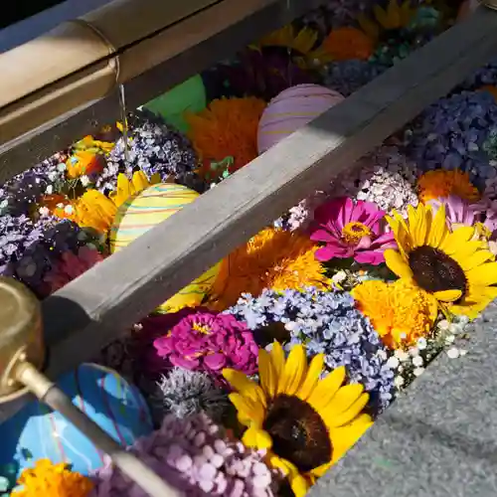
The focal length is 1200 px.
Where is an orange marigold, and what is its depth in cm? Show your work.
Location: (267, 267)
Edge pixels: (214, 284), (314, 252)
Span in pixels = √((314 − 214)² + (284 − 252)²) = 105 px
True span ≈ 7.4 cm
Distance = focal length × true span ÷ span in pixels = 1200 × 7.4 ÷ 105 = 84.6 cm
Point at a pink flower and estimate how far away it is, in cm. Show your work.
Location: (207, 343)
Edge pixels: (154, 339), (257, 348)
Span in pixels = √((257 − 154)² + (348 − 339)²) = 103 px
True span ≈ 6.5 cm
Distance = focal length × true span ÷ span in pixels = 1200 × 6.5 ÷ 103 = 75.7 cm
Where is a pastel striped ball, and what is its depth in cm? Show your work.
Location: (150, 218)
Edge pixels: (139, 194), (195, 305)
Span in pixels = √((195 − 139)² + (305 − 194)²) = 124 px
True span ≈ 8.5 cm
Distance = focal length × true span ÷ span in pixels = 1200 × 8.5 ÷ 124 = 82.3 cm
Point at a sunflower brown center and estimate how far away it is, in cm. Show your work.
Location: (298, 432)
Edge pixels: (274, 398), (320, 464)
Span in pixels = √((320 − 274)² + (464 − 398)²) = 80 px
True span ≈ 4.9 cm
Distance = focal length × true span ÷ span in pixels = 1200 × 4.9 ÷ 80 = 73.5 cm
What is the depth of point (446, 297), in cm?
81.6
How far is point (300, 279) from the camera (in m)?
0.838
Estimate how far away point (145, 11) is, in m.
0.725
